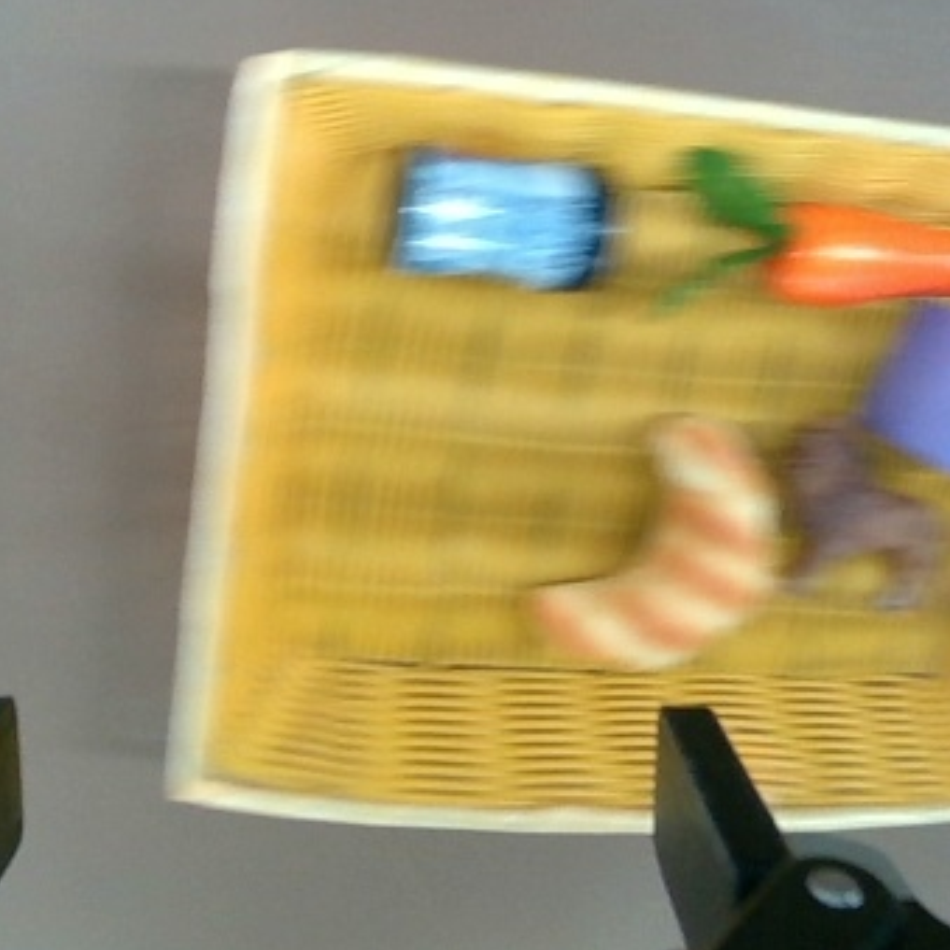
From where the picture was taken, the striped crescent bread at (682, 556) is about 46 cm away.
From the hand's current position, the striped crescent bread at (682, 556) is to the right.
